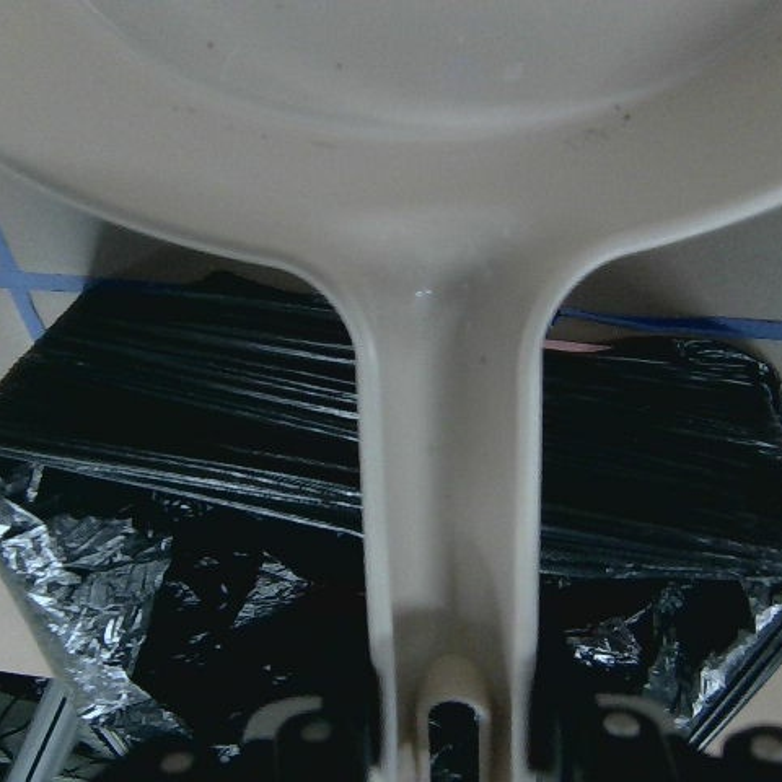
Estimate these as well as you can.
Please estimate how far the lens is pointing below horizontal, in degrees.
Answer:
approximately 44°
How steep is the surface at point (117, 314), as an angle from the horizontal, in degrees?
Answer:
approximately 87°
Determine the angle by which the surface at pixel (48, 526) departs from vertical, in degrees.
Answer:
approximately 71°
